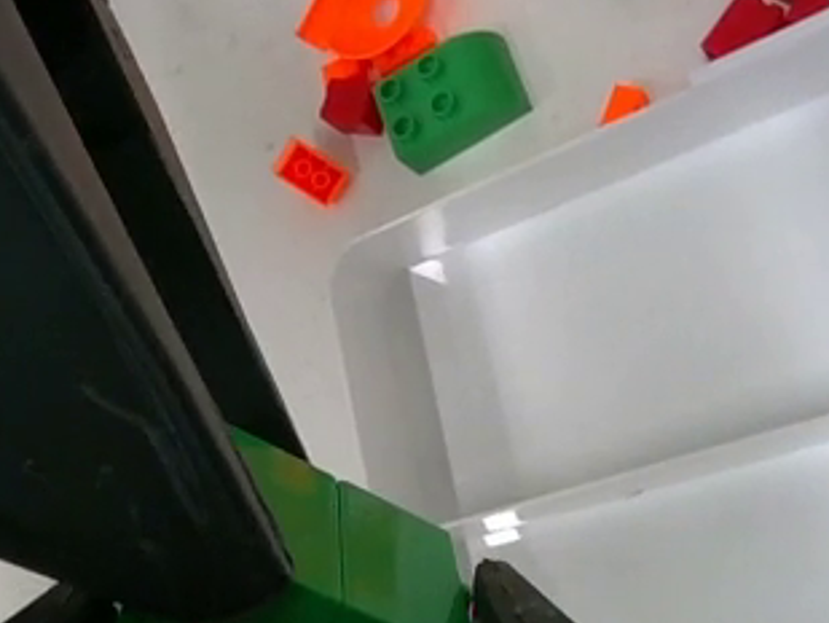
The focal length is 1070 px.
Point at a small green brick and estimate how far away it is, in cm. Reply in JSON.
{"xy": [454, 95], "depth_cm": 36.7}
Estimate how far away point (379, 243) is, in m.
0.368
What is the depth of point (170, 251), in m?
0.148
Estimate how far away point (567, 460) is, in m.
0.348
